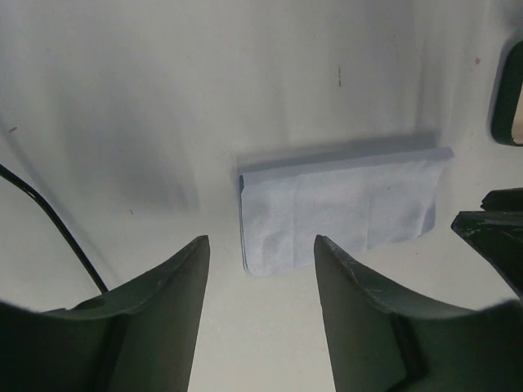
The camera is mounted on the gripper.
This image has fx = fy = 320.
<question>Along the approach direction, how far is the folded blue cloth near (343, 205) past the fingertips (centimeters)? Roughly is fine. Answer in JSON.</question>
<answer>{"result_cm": 4}</answer>
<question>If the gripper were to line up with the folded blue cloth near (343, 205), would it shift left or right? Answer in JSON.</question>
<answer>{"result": "right"}</answer>
